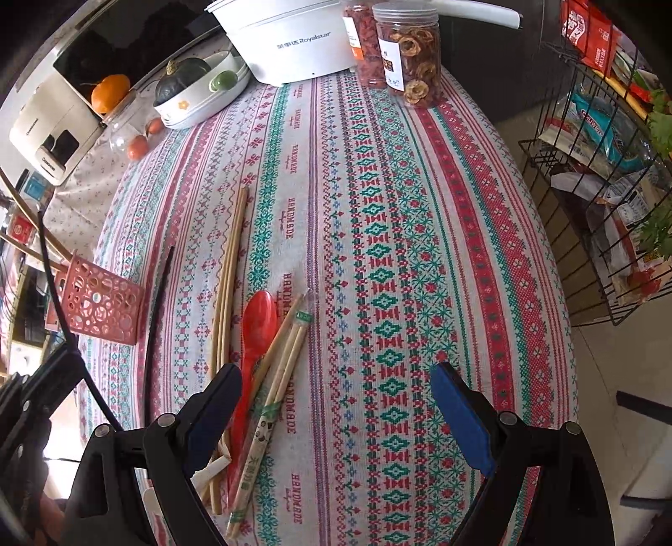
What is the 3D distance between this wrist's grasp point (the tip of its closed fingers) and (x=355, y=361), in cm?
2.7

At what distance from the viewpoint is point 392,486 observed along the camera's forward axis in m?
0.121

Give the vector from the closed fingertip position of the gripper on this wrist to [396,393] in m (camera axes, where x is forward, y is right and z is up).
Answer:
(0.013, 0.033, -0.021)

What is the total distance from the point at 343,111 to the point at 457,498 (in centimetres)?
34.5

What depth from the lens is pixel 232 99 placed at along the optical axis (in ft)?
0.923

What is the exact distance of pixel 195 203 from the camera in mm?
238

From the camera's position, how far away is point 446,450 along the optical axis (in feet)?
0.395

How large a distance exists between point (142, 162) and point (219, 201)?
0.289 metres

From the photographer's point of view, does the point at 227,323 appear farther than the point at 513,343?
Yes

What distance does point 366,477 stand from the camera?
0.421 ft

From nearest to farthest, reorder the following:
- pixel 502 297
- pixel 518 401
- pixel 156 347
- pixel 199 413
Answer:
pixel 199 413
pixel 518 401
pixel 502 297
pixel 156 347

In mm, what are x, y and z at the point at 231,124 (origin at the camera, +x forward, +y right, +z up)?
(269, -143, 229)

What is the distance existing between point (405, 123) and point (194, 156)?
0.862 ft

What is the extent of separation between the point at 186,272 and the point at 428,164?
0.233 m

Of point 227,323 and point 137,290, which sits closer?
point 227,323

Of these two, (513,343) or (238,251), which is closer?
(513,343)

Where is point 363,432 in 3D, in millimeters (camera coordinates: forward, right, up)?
(140, 15, -82)

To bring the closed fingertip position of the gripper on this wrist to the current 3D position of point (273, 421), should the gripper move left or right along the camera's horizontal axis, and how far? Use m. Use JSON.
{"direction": "left", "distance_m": 0.043}

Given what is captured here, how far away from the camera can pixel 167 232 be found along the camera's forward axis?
0.779ft

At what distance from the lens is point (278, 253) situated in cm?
19.2

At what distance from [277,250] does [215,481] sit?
188 millimetres

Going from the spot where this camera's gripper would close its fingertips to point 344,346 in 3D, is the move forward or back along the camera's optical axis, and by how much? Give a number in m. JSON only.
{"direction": "forward", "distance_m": 0.030}

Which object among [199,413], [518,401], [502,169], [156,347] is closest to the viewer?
[199,413]

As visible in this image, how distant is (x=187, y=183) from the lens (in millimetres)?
254

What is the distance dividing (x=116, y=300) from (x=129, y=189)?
249mm

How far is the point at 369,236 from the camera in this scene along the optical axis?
0.580 ft

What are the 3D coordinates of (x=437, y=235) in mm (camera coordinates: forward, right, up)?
(164, 68, 41)
